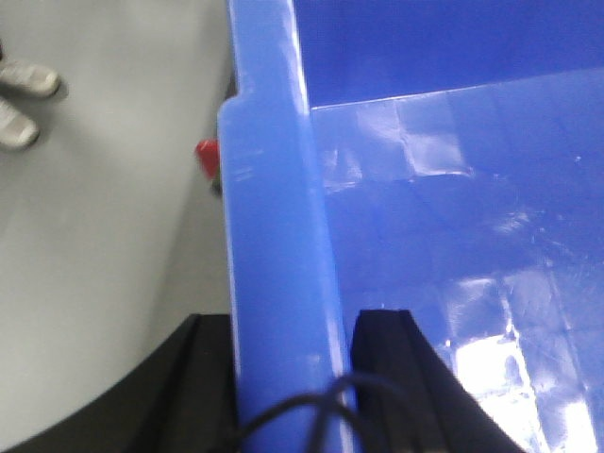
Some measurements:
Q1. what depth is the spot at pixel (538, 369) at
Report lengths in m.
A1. 0.253 meters

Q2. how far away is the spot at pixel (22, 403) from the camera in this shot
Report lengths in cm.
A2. 100.8 centimeters

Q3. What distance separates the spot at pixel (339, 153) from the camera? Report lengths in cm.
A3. 29.2 centimeters

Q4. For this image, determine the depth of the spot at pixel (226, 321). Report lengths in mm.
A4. 104 millimeters

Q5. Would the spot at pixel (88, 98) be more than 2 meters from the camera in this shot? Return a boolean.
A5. false

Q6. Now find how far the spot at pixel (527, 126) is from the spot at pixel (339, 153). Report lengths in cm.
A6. 11.7 centimeters

